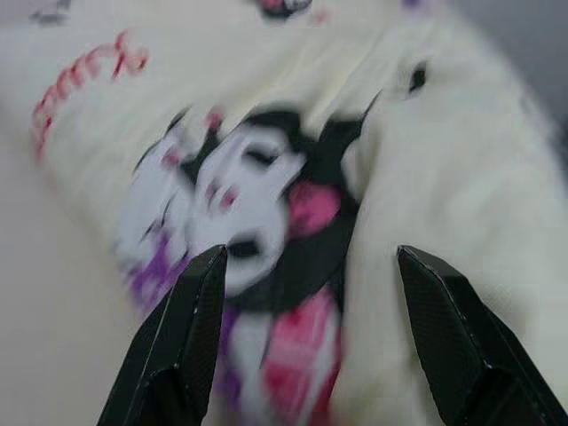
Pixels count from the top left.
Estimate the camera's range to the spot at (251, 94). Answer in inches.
10.6 inches
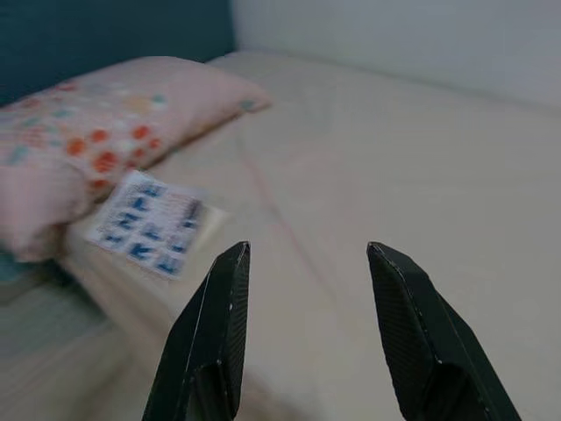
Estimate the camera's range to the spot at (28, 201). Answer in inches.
22.6 inches
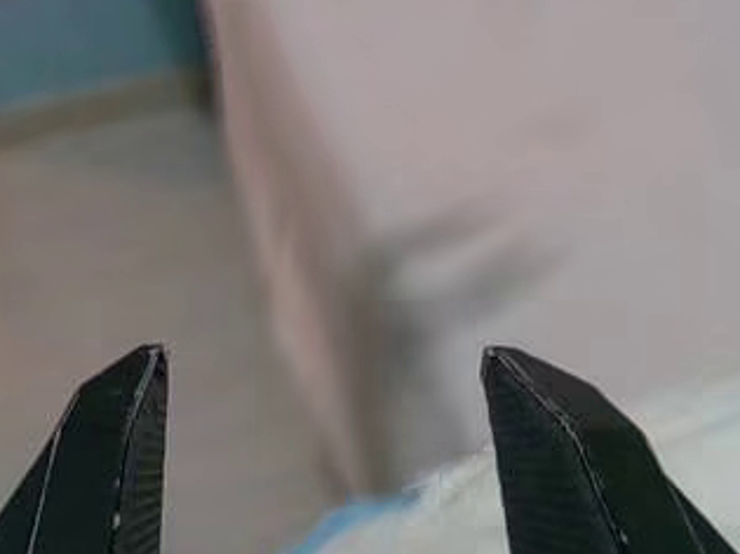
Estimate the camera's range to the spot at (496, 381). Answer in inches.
4.5 inches
